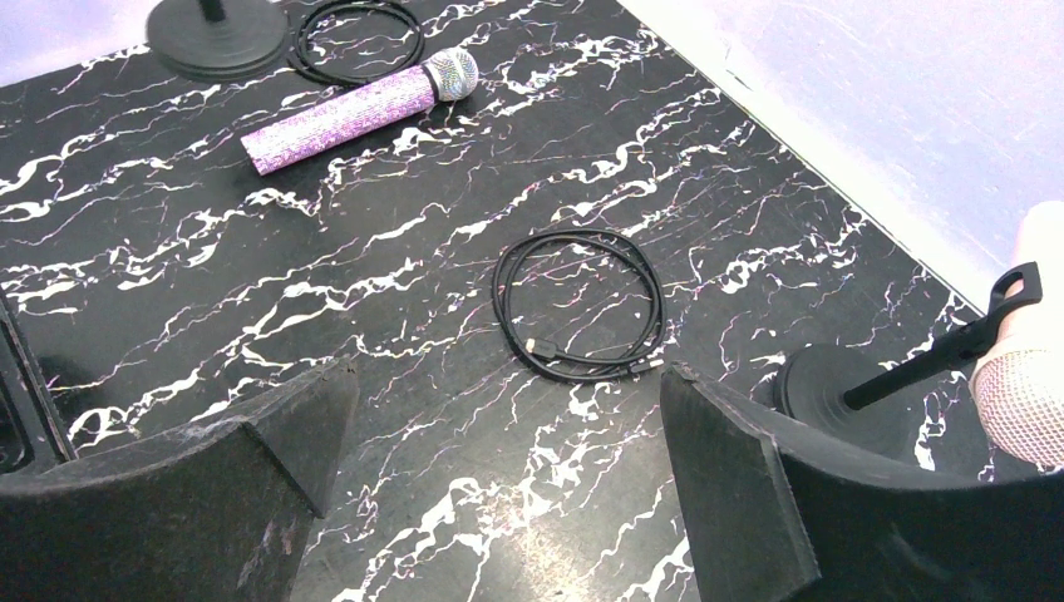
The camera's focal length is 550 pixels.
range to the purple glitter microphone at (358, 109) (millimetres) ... 511
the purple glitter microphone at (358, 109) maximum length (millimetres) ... 235
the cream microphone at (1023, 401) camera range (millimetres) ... 223
